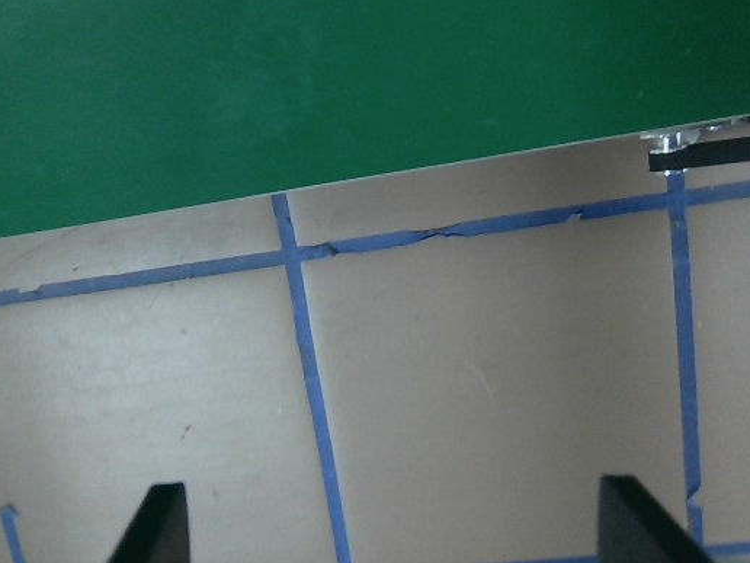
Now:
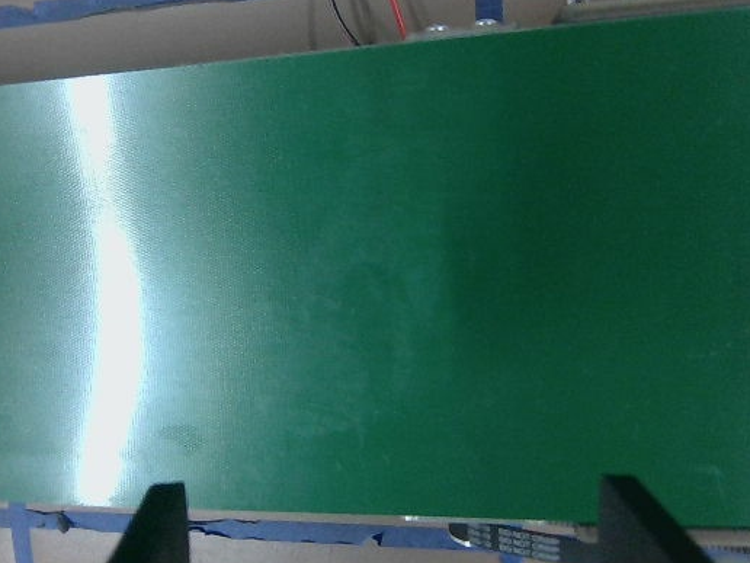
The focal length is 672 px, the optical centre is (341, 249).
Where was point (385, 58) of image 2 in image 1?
out of view
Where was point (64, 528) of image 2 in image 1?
[332, 255]
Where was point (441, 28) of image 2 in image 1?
out of view
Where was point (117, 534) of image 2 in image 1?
[373, 252]
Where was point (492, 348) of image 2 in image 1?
[704, 1]
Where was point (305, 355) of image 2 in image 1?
[577, 28]
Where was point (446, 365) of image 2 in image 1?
[674, 19]
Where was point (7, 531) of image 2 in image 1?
[283, 268]
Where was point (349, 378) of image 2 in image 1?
[608, 39]
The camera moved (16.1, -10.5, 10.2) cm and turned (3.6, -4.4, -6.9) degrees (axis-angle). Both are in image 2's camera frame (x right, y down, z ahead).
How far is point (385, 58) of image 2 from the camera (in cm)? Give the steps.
In image 1: out of view, so can't triangulate
Depth ≈ 20.1 cm
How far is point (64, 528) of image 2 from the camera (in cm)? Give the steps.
In image 1: (332, 255)
Lens distortion: small
Without the rotation = (332, 255) rotated by (-3.6, 4.4, 6.9) degrees = (380, 299)
Parallax in x = 380 - 64 = 316 px
Pixels from centre = 380 - 341 = 39 px
Depth = (focal length * move right - pixels from centre * move ahead) / parallax = (672 * 16.1 - 39 * 10.2) / 316 = (10819.2 - 397.8) / 316 = 10421.4 / 316 = 33.0 cm
